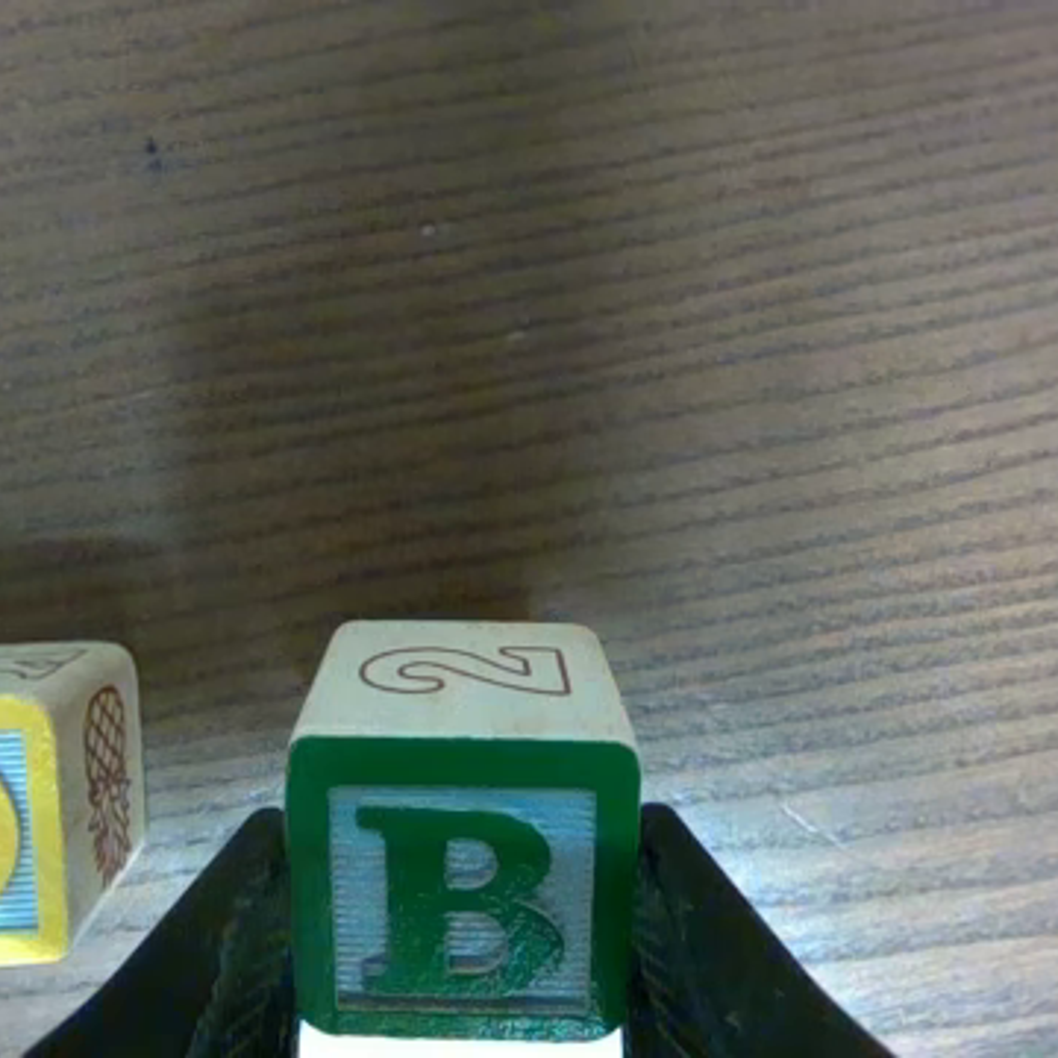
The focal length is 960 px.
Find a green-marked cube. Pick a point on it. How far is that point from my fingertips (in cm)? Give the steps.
Where the fingertips would meet: at (429, 867), depth ≈ 9.5 cm
Green-marked cube: at (462, 750), depth ≈ 7.9 cm
Forward = object depth − fingertip depth = 7.9 − 9.5 = -1.6 cm
Right of the fingertips ≈ 0.3 cm
Down from the fingertips ≈ -1.5 cm
Straight-line distance = √(forward² + right² + down²) = √((-1.6)² + 0.3² + (-1.5)²) = 2.2 cm
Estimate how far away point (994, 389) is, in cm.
13.0
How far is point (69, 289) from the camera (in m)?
0.126
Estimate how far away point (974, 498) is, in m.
0.132
